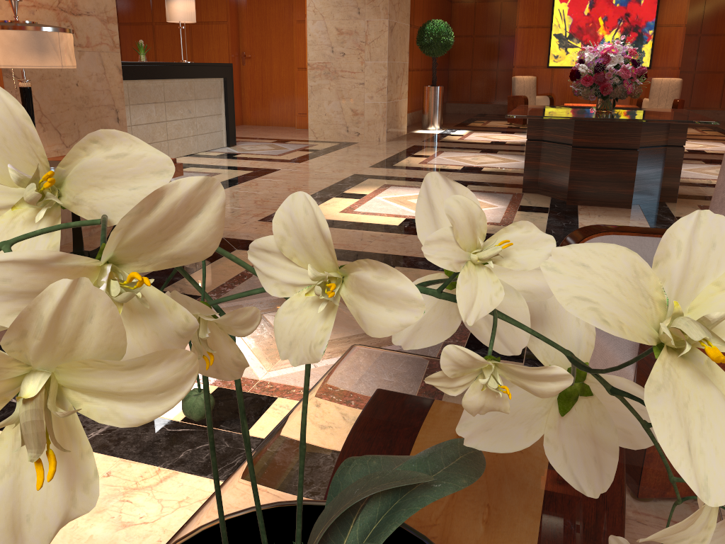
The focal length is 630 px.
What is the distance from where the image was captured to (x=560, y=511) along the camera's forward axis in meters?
0.92

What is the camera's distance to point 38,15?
368 cm

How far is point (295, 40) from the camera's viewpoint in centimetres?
1116

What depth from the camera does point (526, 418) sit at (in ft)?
1.66

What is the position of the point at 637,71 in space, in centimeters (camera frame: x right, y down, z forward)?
(239, -152, 545)

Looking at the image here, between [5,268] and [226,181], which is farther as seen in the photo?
[226,181]

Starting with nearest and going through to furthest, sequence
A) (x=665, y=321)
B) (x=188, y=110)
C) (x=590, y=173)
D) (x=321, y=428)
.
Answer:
(x=665, y=321), (x=321, y=428), (x=590, y=173), (x=188, y=110)

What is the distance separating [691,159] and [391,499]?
348 inches

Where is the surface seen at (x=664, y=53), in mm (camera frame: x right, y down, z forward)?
(5968, -3821, 12399)

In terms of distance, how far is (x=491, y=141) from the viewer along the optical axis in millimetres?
9966

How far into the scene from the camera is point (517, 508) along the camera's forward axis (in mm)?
931

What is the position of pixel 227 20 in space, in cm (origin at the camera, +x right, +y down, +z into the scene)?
(-246, -412, 1145)

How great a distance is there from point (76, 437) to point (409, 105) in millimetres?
12409

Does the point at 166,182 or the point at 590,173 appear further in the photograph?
the point at 590,173

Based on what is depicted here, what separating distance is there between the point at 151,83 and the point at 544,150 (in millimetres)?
4475

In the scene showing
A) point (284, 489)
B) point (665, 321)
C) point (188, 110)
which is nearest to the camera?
point (665, 321)

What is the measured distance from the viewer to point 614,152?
5158 mm

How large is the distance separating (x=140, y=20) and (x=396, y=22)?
5348 millimetres

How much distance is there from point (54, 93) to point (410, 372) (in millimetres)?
3423

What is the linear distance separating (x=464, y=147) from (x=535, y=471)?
27.6 ft

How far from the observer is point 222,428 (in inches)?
79.1

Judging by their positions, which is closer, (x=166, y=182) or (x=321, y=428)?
(x=166, y=182)

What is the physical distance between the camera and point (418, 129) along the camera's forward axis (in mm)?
11787
